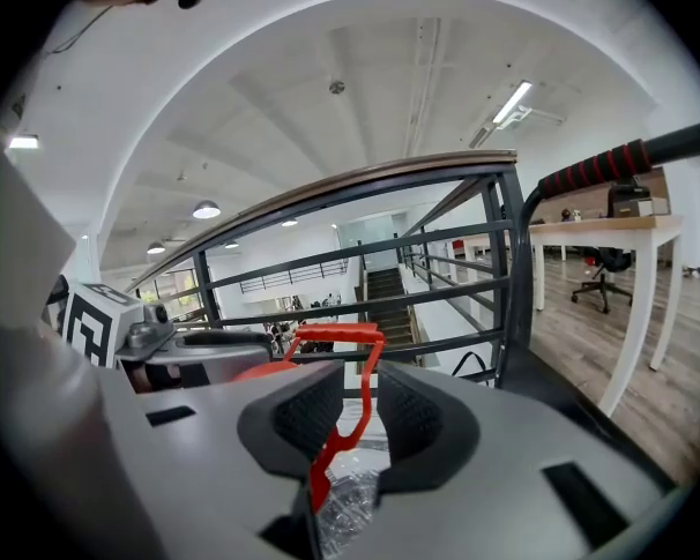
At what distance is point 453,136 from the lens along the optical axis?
10.825 feet

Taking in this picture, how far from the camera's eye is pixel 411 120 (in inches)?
110.29

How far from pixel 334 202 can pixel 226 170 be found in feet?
16.796

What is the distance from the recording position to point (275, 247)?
23.657 ft

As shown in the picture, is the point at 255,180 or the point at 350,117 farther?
the point at 255,180

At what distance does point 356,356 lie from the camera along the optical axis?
0.591 m

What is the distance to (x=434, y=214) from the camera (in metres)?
1.233

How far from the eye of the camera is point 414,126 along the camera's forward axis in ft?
9.889

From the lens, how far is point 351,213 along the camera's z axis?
627.5cm

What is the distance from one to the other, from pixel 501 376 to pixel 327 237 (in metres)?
6.853

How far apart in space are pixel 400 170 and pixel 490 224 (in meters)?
0.316

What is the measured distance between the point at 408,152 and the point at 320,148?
245.6cm

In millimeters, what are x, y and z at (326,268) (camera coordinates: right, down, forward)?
(-1002, -485, 7339)

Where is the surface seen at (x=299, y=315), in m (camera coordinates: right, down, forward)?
(-0.180, 0.129, 0.611)

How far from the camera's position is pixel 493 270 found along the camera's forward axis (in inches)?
22.85

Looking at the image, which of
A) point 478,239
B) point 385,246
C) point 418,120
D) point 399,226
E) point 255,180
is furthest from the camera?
point 399,226

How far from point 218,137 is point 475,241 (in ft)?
15.143

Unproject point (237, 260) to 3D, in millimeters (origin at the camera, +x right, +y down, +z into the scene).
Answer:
(-5515, -944, 7755)

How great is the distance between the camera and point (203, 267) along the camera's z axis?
2.291ft

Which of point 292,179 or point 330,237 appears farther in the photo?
point 330,237

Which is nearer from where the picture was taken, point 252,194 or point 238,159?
point 238,159

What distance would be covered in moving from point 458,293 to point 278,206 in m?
0.634

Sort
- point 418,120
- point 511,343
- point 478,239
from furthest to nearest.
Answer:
point 418,120 > point 478,239 > point 511,343
